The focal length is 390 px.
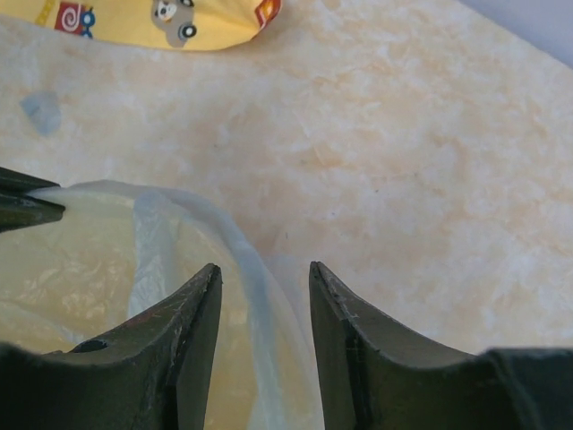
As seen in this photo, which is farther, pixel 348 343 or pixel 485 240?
pixel 485 240

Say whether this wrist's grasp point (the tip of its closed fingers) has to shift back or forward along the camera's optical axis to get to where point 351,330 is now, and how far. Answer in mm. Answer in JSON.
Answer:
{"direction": "back", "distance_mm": 64}

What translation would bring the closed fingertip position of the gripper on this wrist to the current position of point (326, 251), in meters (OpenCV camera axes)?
(0.052, 0.018, 0.276)

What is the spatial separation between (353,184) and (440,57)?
0.597 ft

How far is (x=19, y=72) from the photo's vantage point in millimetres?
448

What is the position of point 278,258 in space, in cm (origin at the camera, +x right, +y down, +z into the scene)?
(-0.9, 4.8, 42.4)

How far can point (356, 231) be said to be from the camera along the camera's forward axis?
0.427 m

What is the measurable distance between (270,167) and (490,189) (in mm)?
244

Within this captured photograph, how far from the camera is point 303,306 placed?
418 millimetres

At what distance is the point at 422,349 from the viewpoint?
2.90 inches

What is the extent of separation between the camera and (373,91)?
44.5 centimetres

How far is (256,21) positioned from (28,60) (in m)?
0.277

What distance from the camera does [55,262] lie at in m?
0.222

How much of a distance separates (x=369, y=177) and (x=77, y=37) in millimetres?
383

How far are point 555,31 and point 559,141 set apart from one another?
0.386 feet

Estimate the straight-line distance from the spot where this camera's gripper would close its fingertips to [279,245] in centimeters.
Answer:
27.7

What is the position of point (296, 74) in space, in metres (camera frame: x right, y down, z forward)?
(0.011, -0.162, 0.448)

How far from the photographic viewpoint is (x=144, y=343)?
7.3 cm

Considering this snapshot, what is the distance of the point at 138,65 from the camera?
44.9cm

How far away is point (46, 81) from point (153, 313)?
0.470 meters

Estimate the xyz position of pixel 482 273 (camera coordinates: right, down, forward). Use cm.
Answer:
(21.1, 6.4, 42.3)

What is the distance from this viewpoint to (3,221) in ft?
0.592

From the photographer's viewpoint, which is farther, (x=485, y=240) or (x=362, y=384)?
(x=485, y=240)

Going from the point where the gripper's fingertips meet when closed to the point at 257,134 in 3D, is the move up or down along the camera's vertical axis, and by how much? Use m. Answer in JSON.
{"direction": "up", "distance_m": 0.112}

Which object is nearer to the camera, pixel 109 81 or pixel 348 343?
pixel 348 343
